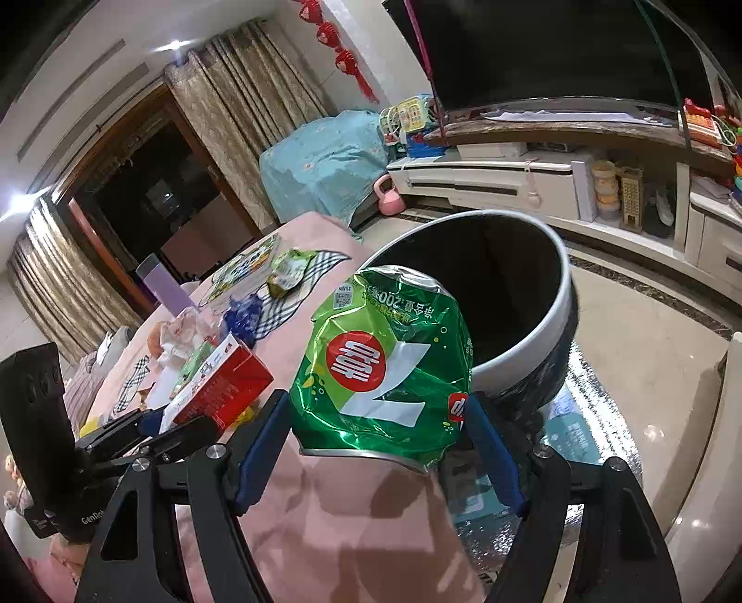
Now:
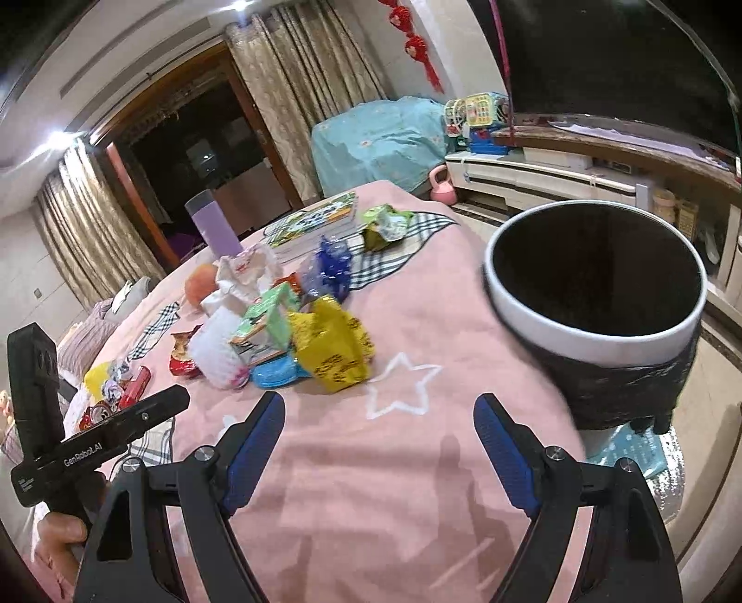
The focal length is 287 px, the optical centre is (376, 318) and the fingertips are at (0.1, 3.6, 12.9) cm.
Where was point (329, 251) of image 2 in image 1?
[236, 309]
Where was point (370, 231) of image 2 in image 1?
[270, 283]
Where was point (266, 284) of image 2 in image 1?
[199, 341]
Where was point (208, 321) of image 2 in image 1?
[159, 379]
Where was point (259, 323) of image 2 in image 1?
[186, 381]
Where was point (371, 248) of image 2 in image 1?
[276, 296]
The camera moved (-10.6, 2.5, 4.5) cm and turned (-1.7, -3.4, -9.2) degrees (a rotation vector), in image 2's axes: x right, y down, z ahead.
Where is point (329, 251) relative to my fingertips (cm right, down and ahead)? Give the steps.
In image 1: (236, 309)
Lens distortion: too large to triangulate
Depth ≈ 28.9 cm
Right of the camera ≈ -4.9 cm
Down from the camera ≈ -6.9 cm
Offset = (right, down, depth) - fingertips = (-4.9, -6.9, 28.9) - (0.1, 3.6, 12.9) = (-5.0, -10.5, 16.0) cm
Between the fingers? no
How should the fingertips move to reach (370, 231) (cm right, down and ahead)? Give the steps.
In image 1: (270, 283)
Lens distortion: too large to triangulate
Depth ≈ 33.6 cm
Right of the camera ≈ -0.8 cm
Down from the camera ≈ -10.6 cm
Offset = (right, down, depth) - fingertips = (-0.8, -10.6, 33.6) - (0.1, 3.6, 12.9) = (-0.9, -14.2, 20.7) cm
Between the fingers? no
